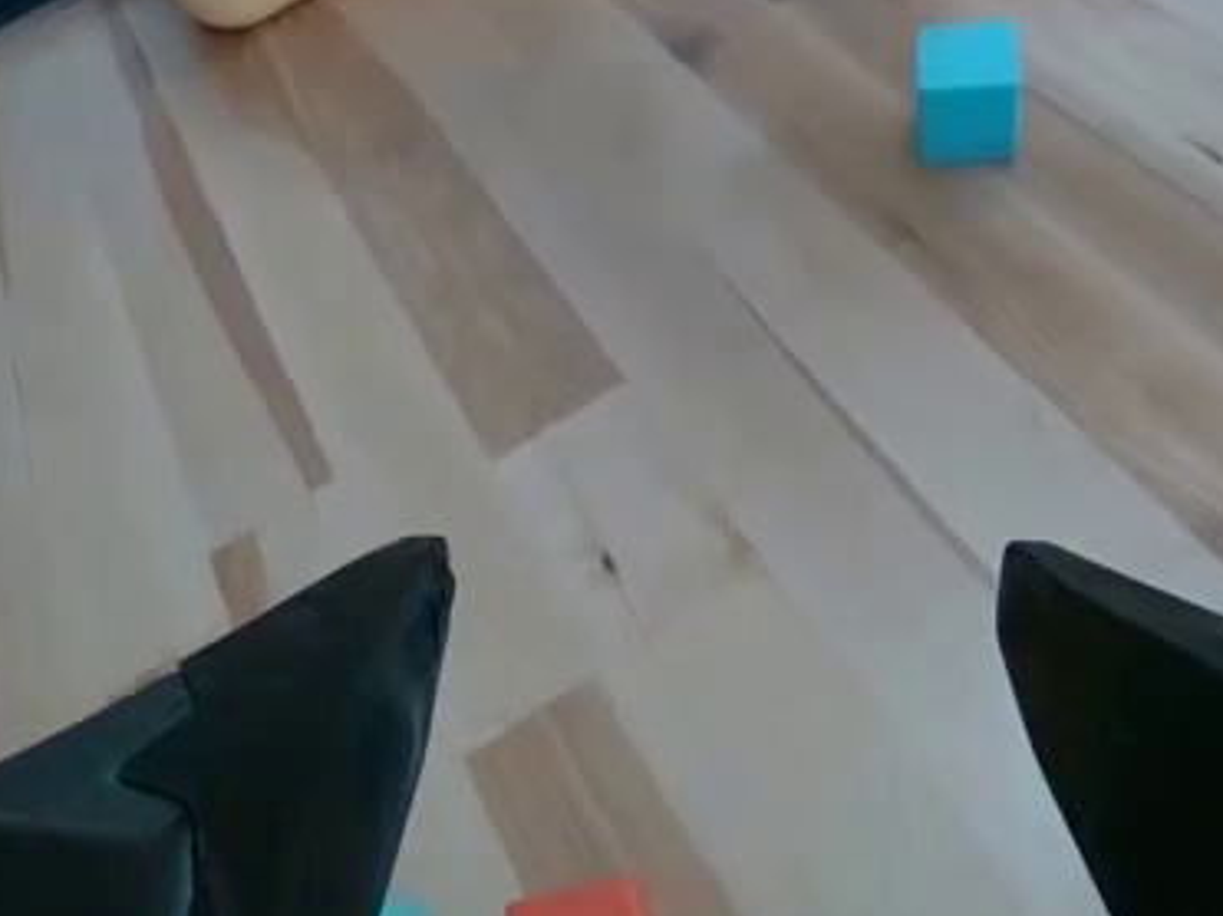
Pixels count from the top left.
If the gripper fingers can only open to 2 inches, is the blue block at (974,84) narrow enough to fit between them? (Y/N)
Y

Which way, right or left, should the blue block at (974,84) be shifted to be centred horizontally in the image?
Left

